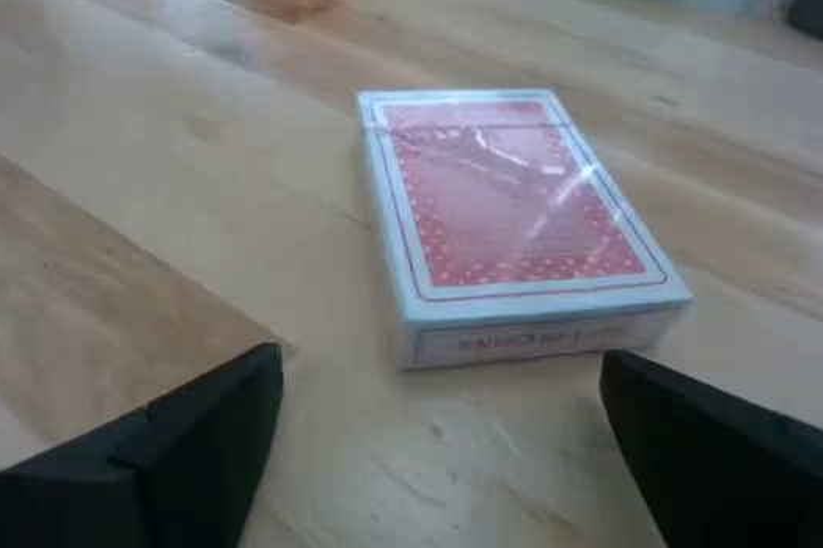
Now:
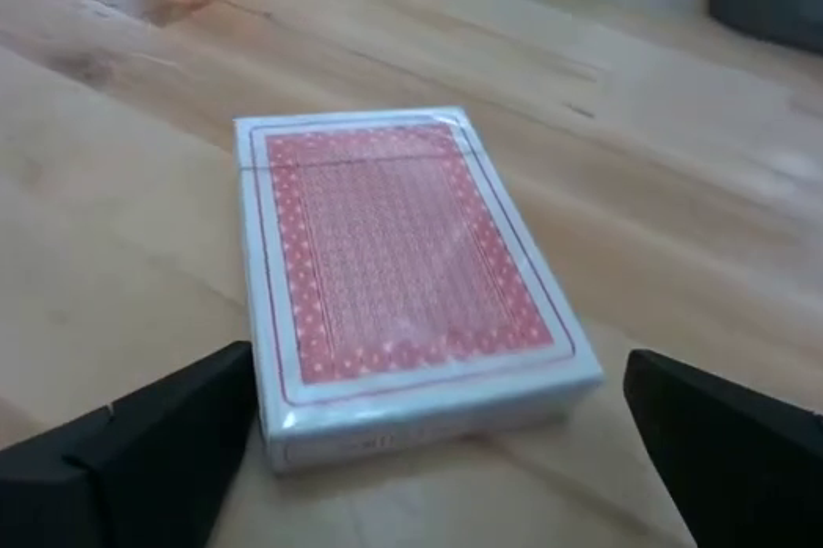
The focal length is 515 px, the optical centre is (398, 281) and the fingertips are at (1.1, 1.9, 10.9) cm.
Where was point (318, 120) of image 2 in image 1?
[427, 95]
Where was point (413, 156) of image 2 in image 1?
[512, 125]
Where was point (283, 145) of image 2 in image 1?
[399, 113]
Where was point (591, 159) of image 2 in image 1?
[673, 137]
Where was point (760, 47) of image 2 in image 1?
out of view
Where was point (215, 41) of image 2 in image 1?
[339, 36]
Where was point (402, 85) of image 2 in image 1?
[497, 73]
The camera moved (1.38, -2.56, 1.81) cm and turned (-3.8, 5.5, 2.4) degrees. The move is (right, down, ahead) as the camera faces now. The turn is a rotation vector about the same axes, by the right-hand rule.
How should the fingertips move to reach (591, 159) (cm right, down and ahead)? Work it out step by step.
Same point in image 1: (673, 137)
Lens distortion: small
With the camera's turn undone = (673, 137) rotated by (3.8, -5.5, -2.4) degrees = (611, 97)
Parallax in y = 97 − 159 = -62 px
Pixels from centre = 97 − 281 = -184 px
Depth = (focal length × move down − pixels from centre × move ahead) ÷ parallax = (515 × (-2.56) − (-184) × 1.81) ÷ (-62) = (-1318.4 − (-333.04)) ÷ (-62) = -985.36 ÷ (-62) = 15.9 cm
Right of the camera = (x − centre x) × depth ÷ focal length = (591 − 398) × 15.9 ÷ 515 = 6.0 cm
Down from the camera = (y − centre y) × depth ÷ focal length = (159 − 281) × 15.9 ÷ 515 = -3.8 cm
From the fingertips = (right, down, depth) − fingertips = (6.0, -3.8, 15.9) − (1.1, 1.9, 10.9) = (4.9, -5.7, 5.0) cm
Between the fingers? no
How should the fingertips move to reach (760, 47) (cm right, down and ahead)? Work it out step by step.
Same point in image 1: out of view, so can't triangulate
Estimated depth ≈ 22.3 cm
Right of the camera ≈ 15.9 cm
Down from the camera ≈ -10.3 cm
From the fingertips = (right, down, depth) − fingertips = (15.9, -10.3, 22.3) − (1.1, 1.9, 10.9) = (14.8, -12.2, 11.4) cm
Between the fingers? no
